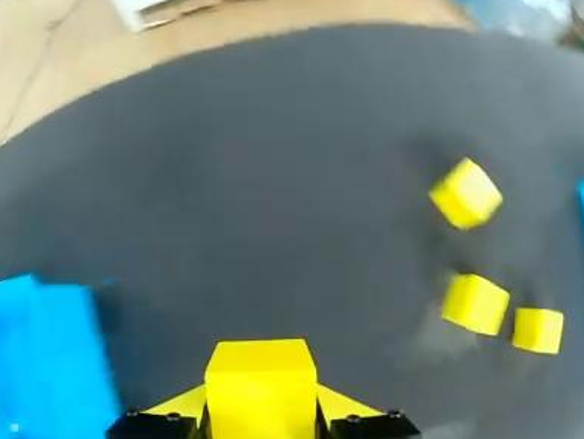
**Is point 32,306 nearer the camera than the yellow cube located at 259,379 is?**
no

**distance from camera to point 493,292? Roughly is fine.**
Maybe 17 cm.

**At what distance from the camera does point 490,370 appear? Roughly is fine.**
About 19 cm.

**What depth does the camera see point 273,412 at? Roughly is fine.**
Depth: 9 cm.

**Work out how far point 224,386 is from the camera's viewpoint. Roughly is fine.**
The depth is 9 cm.

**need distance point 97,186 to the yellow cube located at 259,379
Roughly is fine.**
approx 20 cm

